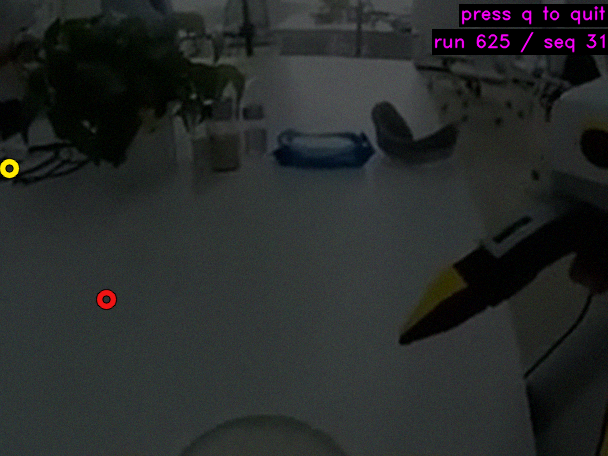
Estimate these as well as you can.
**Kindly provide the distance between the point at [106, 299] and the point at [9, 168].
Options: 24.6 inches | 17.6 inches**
24.6 inches

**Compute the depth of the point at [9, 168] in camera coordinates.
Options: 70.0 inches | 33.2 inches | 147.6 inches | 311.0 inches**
33.2 inches

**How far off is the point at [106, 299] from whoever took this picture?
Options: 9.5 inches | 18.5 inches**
18.5 inches

